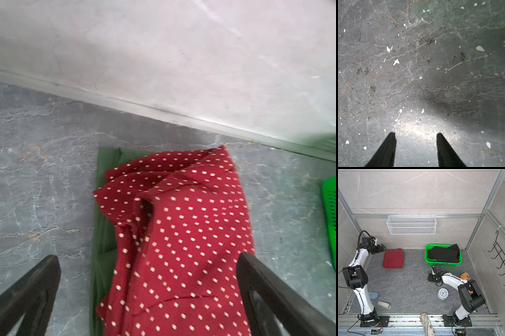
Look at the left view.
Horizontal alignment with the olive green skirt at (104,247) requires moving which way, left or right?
My answer: left.
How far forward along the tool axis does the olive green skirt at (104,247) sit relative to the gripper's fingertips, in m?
The olive green skirt at (104,247): 0.101 m.
